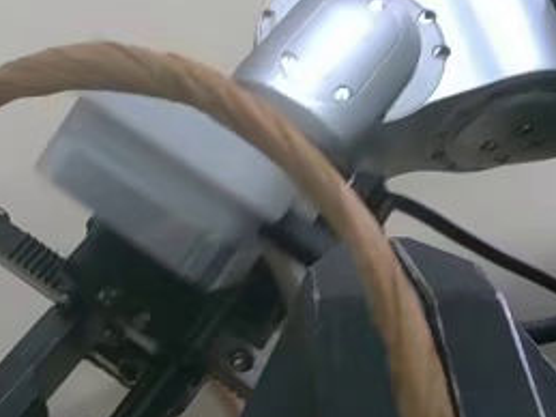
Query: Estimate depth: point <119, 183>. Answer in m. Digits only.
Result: 0.185
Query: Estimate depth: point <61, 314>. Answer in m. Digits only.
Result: 0.209
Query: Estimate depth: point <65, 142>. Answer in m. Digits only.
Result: 0.185
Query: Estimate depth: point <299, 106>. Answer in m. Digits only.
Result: 0.206
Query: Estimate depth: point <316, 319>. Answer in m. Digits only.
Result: 0.071
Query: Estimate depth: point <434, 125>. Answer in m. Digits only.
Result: 0.240
